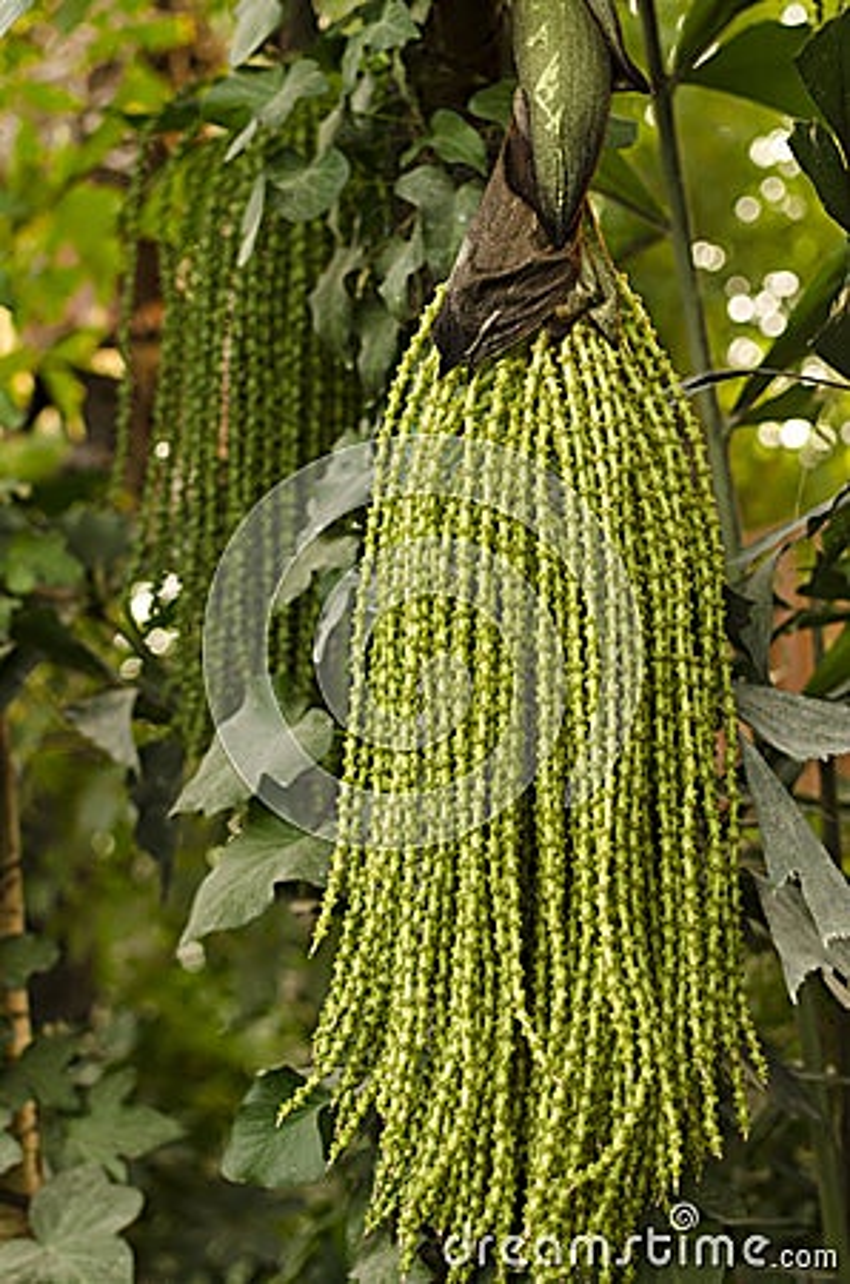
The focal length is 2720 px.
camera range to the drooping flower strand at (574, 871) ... 1.6 m
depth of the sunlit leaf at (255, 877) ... 1.8 m
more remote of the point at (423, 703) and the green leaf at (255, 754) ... the green leaf at (255, 754)
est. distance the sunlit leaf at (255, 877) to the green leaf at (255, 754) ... 0.1 m
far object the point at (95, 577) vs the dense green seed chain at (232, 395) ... the point at (95, 577)
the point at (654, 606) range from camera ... 1.6 m
